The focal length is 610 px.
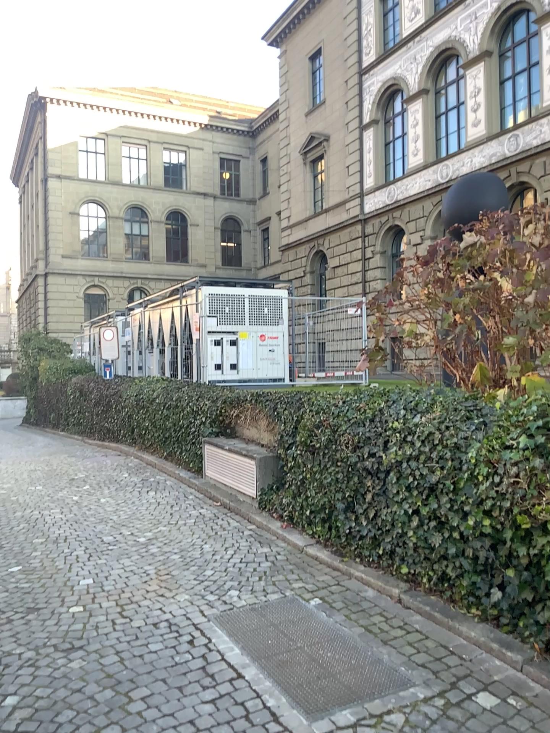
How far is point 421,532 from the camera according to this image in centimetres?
409

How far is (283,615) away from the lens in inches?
151

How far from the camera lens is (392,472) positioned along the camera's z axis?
445 centimetres

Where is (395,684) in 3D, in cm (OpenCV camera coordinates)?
(61, 163, 304)

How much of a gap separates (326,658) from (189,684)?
2.45 feet

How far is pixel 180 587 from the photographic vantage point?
437 cm

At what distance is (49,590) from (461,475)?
2994 mm

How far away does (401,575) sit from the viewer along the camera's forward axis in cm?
427

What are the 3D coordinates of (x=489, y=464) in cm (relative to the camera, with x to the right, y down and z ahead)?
(127, 62, 356)

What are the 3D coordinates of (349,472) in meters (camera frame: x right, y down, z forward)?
(0.61, 0.93, 4.93)

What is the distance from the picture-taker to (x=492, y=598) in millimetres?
3523

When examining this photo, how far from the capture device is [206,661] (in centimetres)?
333

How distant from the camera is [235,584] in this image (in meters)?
4.40

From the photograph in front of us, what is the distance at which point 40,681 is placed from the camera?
315 cm
